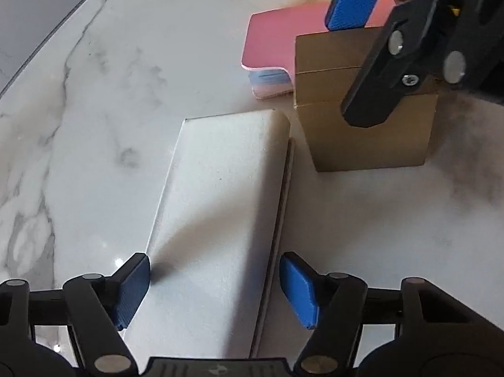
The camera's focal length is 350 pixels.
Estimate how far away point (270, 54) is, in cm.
19.7
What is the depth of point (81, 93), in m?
0.299
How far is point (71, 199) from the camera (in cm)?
24.4
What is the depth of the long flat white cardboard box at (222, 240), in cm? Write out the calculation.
Actual size ≈ 5.7 cm
Edge pixels: (153, 225), (270, 251)
Size in the image = √((270 - 153)² + (251 - 225)²) = 120 px
Distance = focal length × actual size / size in the image = 350 × 5.7 / 120 = 16.6 cm
